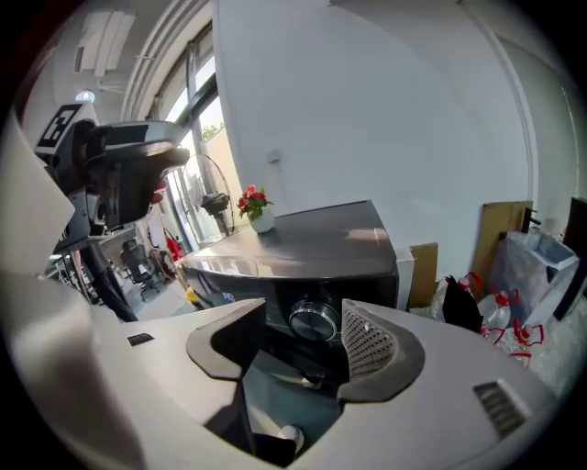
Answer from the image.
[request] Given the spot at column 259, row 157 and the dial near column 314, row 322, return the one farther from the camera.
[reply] The spot at column 259, row 157.
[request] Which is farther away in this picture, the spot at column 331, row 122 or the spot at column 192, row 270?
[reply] The spot at column 331, row 122.
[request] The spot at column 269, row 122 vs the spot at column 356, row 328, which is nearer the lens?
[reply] The spot at column 356, row 328.
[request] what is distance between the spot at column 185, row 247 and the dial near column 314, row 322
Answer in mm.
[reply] 3707 mm.
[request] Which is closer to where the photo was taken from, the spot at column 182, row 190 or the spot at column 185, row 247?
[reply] The spot at column 182, row 190.
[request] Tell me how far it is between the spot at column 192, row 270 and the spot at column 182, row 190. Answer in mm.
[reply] 2657 mm.
